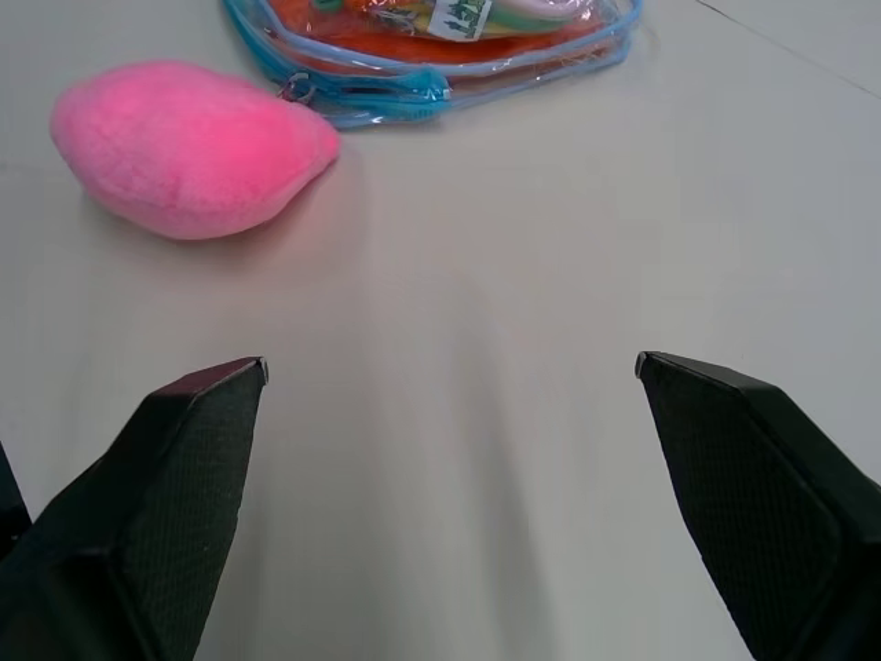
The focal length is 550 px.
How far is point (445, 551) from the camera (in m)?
0.17
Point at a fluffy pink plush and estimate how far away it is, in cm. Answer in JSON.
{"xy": [190, 152], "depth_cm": 16.8}
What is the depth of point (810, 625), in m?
0.06
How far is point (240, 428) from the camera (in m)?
0.09
